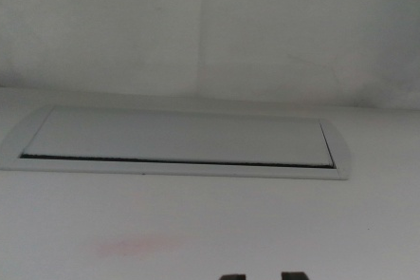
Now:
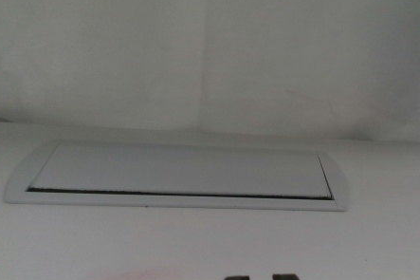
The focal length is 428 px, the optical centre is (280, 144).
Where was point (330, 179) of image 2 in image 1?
[332, 148]
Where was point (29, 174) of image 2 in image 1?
[22, 140]
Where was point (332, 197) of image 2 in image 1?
[334, 166]
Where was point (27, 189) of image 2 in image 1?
[19, 155]
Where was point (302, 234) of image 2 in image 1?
[304, 203]
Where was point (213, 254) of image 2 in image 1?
[212, 223]
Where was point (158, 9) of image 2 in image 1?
out of view
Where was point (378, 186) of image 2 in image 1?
[381, 155]
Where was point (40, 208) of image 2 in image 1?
[33, 175]
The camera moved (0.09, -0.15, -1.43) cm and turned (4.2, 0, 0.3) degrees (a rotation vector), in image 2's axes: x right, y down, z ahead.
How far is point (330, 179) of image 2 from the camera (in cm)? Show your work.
Same point in image 1: (332, 148)
Lens distortion: small
Without the rotation = (332, 148) rotated by (-4.2, 0, -0.3) degrees = (332, 179)
Shift in x = 332 - 330 = 2 px, too small to triangulate
Estimated depth: about 48.1 cm
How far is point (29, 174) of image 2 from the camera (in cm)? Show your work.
Same point in image 1: (22, 140)
Lens distortion: small
Without the rotation = (22, 140) rotated by (-4.2, 0, -0.3) degrees = (22, 173)
Shift in x = 22 - 29 = -7 px, too small to triangulate
Estimated depth: about 43.2 cm
